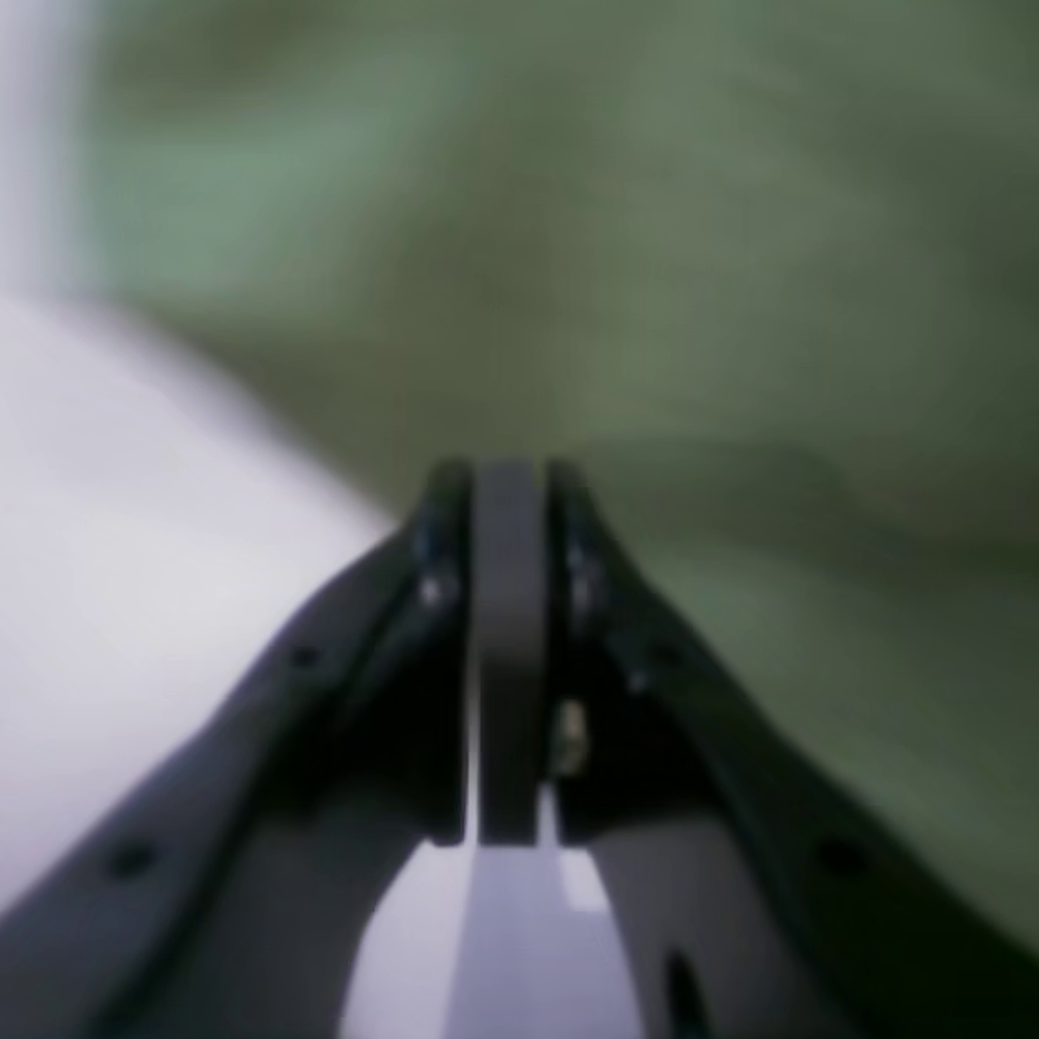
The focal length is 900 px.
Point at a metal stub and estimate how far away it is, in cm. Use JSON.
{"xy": [506, 622], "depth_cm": 9.6}
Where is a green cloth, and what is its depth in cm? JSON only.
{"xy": [985, 265], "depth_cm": 13.9}
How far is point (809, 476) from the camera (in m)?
0.150
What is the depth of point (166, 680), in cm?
17.5
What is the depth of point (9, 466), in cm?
17.6
